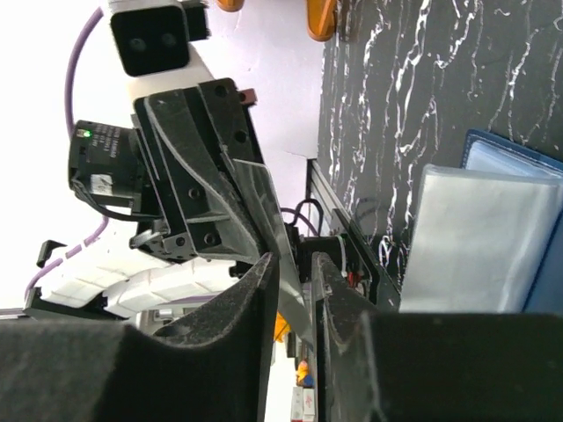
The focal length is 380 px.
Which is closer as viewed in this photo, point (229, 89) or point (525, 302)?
point (525, 302)

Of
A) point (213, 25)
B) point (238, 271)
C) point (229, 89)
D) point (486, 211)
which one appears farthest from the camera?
point (213, 25)

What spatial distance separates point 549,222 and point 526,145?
4.8 centimetres

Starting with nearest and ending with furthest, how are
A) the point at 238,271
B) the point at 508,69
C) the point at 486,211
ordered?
1. the point at 486,211
2. the point at 508,69
3. the point at 238,271

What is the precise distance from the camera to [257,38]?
66.7 centimetres

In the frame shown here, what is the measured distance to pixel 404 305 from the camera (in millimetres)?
193

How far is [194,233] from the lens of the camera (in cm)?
23.4

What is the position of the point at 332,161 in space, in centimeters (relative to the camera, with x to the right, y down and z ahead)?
(8.3, -8.0, 61.0)

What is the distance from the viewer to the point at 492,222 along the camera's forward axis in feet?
0.543

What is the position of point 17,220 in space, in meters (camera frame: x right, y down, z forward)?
(-0.489, 0.017, 0.745)

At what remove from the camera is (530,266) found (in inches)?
6.72

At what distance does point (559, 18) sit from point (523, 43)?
22mm

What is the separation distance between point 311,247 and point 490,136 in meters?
0.309

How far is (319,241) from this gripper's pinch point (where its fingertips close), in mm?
352

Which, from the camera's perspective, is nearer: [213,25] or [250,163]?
[250,163]

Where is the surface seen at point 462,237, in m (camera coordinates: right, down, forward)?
(0.084, 0.012, 0.171)

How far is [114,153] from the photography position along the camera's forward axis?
293 millimetres

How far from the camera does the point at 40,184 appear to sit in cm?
72.2

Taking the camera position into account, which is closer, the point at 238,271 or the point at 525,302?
the point at 525,302

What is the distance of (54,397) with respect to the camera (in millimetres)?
31

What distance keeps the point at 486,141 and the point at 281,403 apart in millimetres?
913

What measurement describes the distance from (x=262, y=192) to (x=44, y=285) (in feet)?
1.254

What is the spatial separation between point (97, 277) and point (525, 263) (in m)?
0.419

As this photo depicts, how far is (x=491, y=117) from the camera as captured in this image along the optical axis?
213mm

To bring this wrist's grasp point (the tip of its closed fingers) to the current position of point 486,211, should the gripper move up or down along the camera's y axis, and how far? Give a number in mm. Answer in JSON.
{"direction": "up", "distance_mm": 19}

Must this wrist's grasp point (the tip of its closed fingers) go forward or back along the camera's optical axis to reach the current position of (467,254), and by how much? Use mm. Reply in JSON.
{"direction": "forward", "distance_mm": 25}

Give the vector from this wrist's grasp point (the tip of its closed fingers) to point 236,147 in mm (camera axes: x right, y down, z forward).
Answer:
(-30, -55, 71)
